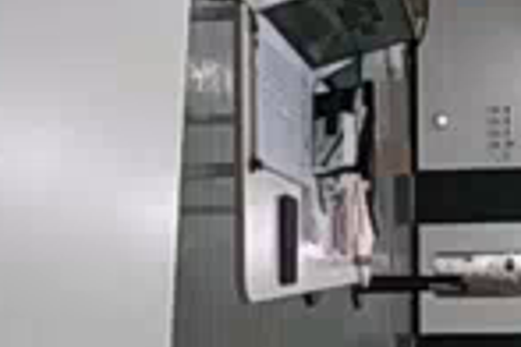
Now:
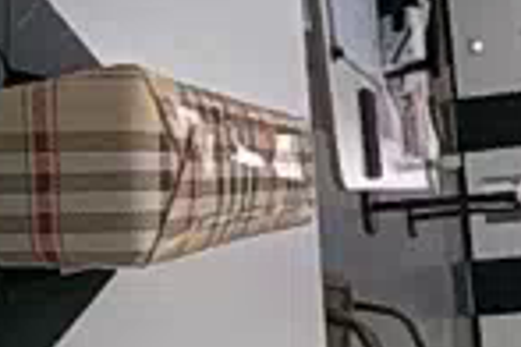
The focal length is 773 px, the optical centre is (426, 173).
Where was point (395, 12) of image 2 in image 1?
[329, 116]
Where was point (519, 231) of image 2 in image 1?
[467, 308]
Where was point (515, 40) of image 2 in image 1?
[479, 119]
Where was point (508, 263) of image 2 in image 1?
[454, 340]
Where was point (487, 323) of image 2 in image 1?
out of view
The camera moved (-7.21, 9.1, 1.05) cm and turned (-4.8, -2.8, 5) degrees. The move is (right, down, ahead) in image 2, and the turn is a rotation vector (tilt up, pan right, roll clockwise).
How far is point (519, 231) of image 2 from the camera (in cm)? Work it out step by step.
In image 1: (467, 308)
Lens distortion: small
Corrected for the turn = (467, 308) rotated by (4.8, 2.8, -5) degrees = (513, 237)
Parallax in x = 513 - 519 = -6 px, too small to triangulate
Depth by eye ~ 968.9 cm
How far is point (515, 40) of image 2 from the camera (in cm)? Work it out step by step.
In image 1: (479, 119)
Lens distortion: small
Corrected for the turn = (479, 119) rotated by (4.8, 2.8, -5) degrees = (510, 47)
Parallax in y = 47 - 40 = 7 px, too small to triangulate
Depth by eye ~ 935.3 cm
